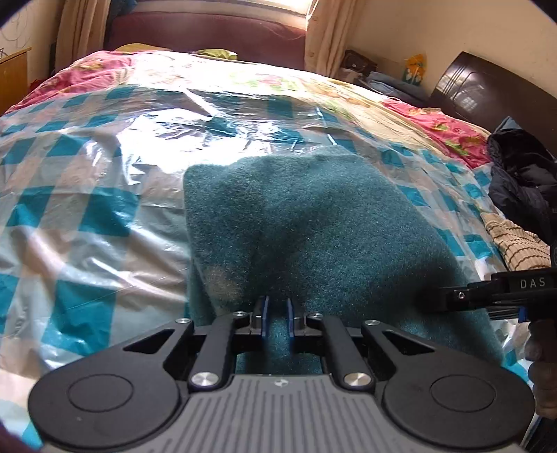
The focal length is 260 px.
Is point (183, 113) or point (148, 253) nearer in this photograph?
point (148, 253)

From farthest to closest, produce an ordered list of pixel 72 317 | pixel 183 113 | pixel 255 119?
pixel 255 119, pixel 183 113, pixel 72 317

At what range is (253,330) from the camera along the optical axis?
9.8 centimetres

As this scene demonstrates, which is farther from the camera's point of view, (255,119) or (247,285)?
(255,119)

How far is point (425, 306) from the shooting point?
0.17 m

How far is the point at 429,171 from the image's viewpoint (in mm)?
536

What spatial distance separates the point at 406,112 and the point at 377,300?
1.16 metres

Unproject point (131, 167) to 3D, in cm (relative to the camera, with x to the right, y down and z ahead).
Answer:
(-17.0, -8.4, 25.0)

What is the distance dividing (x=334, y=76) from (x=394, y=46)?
0.65m

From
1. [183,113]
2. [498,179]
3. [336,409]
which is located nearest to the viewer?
[336,409]

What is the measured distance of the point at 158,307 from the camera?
0.17 meters

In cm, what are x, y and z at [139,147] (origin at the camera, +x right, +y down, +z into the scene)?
(-18.1, -12.1, 28.0)

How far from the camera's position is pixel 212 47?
1471mm

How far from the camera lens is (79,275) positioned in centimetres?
15.7

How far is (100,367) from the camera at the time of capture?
0.178 feet

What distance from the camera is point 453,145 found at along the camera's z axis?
76.6 cm

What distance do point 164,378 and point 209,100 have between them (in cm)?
48.5

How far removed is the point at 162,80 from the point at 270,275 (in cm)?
63.9

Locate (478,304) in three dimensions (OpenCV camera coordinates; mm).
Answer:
(130, 41, 133)

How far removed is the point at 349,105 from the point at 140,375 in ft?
2.96

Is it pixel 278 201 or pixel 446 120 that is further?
pixel 446 120

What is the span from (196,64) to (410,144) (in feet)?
2.41

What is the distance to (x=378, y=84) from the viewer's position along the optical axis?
1.35 m
